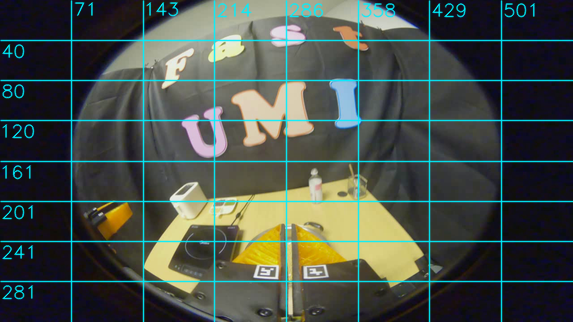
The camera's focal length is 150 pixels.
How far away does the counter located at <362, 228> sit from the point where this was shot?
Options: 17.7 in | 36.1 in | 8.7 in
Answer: 17.7 in
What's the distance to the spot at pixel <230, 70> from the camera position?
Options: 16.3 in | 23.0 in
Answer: 23.0 in
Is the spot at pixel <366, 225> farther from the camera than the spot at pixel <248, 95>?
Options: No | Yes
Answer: No
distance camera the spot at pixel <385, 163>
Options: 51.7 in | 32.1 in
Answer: 32.1 in
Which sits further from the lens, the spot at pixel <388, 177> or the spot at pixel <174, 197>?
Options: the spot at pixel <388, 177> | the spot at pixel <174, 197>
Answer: the spot at pixel <388, 177>
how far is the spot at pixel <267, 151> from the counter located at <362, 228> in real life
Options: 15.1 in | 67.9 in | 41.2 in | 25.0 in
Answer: 25.0 in
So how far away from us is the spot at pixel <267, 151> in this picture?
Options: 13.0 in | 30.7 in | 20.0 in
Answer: 30.7 in
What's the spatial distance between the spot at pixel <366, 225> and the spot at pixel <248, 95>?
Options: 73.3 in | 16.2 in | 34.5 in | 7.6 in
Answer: 34.5 in
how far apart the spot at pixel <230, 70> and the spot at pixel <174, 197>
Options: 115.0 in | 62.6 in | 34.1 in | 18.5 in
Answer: 34.1 in
